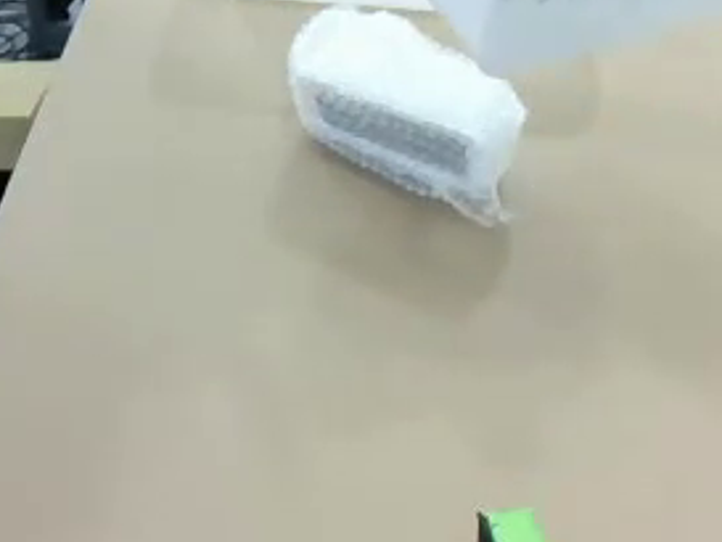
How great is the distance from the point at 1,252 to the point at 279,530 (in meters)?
0.265

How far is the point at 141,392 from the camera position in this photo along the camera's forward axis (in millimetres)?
540

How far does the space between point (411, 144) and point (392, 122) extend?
0.018m

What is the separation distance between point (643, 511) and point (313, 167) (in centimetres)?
31.2

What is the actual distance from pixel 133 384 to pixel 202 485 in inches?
3.04

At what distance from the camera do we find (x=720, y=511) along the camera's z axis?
51.2 centimetres

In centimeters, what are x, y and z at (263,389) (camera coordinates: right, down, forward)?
(-5.5, 6.8, 54.6)

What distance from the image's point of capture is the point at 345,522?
0.499 metres

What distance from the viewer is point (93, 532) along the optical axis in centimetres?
48.7

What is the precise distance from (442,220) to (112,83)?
0.896 feet

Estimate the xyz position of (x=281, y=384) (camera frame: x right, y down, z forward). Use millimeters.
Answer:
(-45, 65, 549)

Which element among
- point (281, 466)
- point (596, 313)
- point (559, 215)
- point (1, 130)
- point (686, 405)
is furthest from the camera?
point (1, 130)

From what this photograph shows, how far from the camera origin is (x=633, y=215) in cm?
64.1

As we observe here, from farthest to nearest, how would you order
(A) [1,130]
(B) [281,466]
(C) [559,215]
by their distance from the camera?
1. (A) [1,130]
2. (C) [559,215]
3. (B) [281,466]

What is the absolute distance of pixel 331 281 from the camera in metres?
0.595

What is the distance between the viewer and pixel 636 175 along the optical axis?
66.3 cm

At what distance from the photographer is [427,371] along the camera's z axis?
1.835 ft

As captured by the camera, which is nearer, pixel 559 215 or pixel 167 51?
pixel 559 215

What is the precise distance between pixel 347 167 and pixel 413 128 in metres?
0.077

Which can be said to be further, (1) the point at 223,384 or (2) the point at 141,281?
(2) the point at 141,281

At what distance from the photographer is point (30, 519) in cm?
48.8

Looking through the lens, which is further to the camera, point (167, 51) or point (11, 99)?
point (11, 99)

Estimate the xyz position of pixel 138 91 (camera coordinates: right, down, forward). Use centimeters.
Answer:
(-16.3, -13.5, 69.6)
